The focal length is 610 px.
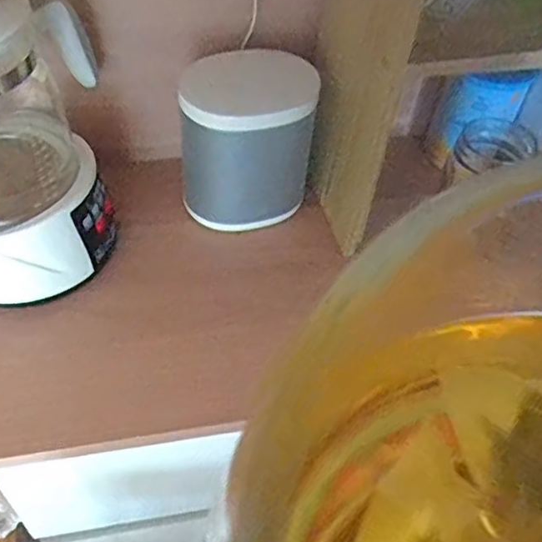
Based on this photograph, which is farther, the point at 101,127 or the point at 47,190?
the point at 101,127

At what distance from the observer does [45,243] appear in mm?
510

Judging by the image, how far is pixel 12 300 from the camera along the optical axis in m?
0.53

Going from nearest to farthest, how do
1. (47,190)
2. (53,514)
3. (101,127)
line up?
1. (47,190)
2. (53,514)
3. (101,127)

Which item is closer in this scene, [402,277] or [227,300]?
[227,300]

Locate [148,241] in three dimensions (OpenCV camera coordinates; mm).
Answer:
(-122, -30, 606)

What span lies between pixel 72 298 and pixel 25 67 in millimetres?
204

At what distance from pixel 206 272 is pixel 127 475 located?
0.641ft

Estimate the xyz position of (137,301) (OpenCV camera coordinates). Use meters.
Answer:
(-0.124, 0.028, 0.558)

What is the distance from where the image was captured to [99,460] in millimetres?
491

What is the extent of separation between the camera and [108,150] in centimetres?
64.2

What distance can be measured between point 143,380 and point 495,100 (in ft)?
1.44

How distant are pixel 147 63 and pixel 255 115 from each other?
0.497 feet

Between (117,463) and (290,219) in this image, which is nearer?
(117,463)

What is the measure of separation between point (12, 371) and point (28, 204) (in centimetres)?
14.2

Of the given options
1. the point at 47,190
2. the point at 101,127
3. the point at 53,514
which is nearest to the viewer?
the point at 47,190

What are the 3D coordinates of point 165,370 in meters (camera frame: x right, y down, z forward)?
(-0.091, 0.086, 0.522)

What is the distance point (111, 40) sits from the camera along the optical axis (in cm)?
58.4

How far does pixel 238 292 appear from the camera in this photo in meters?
0.56

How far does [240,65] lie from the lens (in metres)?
0.54

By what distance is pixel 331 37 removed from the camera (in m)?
0.57

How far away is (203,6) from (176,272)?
252 millimetres

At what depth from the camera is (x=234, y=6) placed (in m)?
0.57
